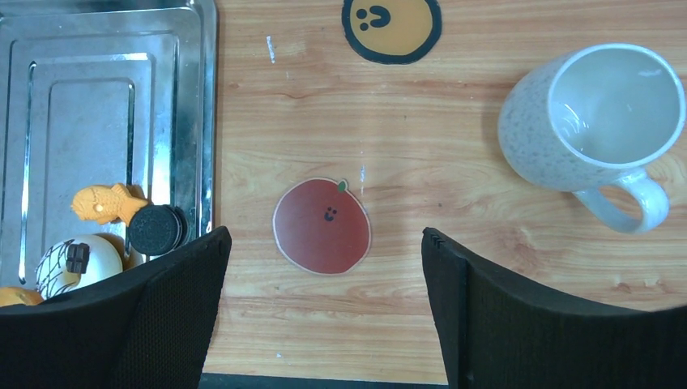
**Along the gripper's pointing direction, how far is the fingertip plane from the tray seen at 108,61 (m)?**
Estimated 0.230 meters.

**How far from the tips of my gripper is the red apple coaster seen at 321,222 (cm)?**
I estimate 15.8 centimeters.

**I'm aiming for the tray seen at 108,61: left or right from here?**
Left, that's it.

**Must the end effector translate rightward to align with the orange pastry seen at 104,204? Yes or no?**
no

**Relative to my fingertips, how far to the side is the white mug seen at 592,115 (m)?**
From here, 0.207 meters to the right.

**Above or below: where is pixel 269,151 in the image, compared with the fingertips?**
In the image, pixel 269,151 is above the fingertips.

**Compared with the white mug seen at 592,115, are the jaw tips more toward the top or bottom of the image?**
The jaw tips are nearer the bottom of the image than the white mug seen at 592,115.

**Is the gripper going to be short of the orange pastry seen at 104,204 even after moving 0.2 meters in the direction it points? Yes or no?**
no

